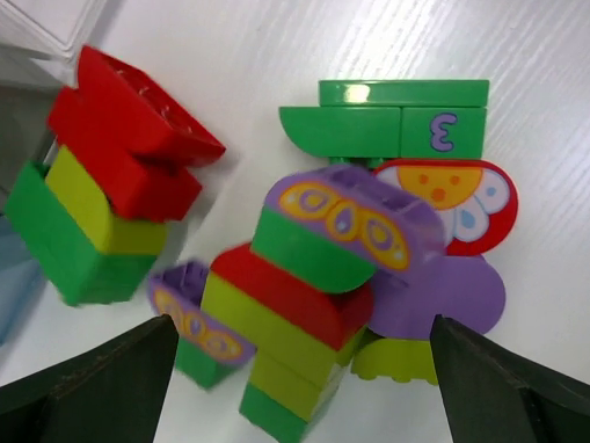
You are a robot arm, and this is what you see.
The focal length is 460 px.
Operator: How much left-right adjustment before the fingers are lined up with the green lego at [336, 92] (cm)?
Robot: 1.3 right
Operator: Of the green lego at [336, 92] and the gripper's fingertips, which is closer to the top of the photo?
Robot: the green lego at [336, 92]
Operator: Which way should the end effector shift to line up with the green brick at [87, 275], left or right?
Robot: left
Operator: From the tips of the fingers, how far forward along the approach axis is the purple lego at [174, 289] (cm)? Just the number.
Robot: 3.7
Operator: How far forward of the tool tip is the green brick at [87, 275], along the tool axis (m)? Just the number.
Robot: 0.045
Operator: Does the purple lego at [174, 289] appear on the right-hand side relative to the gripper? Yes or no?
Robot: no
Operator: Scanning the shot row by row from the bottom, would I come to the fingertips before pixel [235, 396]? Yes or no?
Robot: no
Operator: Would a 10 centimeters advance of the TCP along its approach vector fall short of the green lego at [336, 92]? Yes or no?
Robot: no
